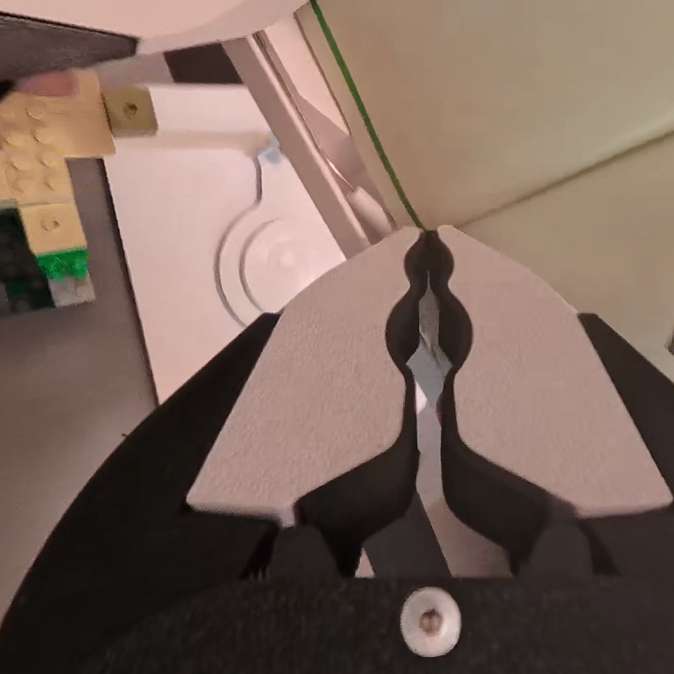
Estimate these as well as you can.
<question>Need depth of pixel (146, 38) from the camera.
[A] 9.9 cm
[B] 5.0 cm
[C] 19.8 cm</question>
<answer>A</answer>
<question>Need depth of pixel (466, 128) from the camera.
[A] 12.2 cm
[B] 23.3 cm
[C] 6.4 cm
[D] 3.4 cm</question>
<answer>A</answer>
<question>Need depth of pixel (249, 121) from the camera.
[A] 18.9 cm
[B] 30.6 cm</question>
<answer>B</answer>
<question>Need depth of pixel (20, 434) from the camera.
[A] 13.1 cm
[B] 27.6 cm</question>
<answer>B</answer>
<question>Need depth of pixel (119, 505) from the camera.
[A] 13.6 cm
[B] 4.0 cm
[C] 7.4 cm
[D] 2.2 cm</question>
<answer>C</answer>
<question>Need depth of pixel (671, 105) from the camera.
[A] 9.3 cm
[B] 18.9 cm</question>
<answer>A</answer>
